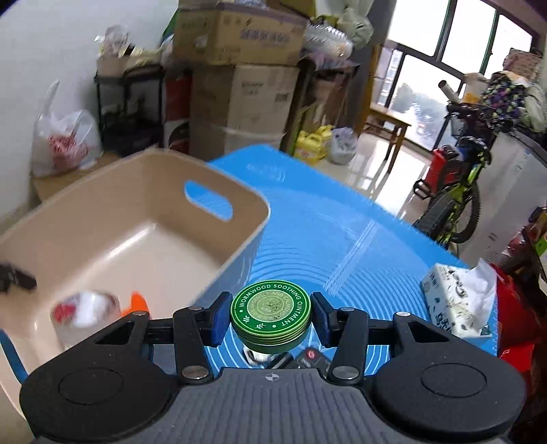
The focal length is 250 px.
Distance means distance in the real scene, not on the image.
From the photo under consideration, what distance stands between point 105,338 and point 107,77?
109.3 cm

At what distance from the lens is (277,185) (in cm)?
50.5

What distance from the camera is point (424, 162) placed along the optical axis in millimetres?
2330

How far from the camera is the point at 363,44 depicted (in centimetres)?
128.0

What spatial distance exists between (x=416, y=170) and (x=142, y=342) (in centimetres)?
253.7

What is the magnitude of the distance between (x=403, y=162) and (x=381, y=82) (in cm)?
89.9

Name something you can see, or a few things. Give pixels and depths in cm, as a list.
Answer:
- tin (270, 313): 11.8 cm

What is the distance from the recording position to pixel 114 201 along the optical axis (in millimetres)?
283

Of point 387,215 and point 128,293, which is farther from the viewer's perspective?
point 387,215

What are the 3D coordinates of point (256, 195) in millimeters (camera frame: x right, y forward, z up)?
(-18, 264, 47)

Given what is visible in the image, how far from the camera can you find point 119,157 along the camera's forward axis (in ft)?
2.943

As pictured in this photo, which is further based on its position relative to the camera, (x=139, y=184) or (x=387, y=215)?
(x=387, y=215)

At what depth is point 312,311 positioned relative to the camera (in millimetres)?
118

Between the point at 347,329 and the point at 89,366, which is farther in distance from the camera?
the point at 347,329

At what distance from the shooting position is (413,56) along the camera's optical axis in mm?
1953

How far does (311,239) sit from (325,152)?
1.369 m

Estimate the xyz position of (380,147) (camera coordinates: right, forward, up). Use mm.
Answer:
(1031, 2201, 896)

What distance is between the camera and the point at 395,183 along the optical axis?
1.736 m
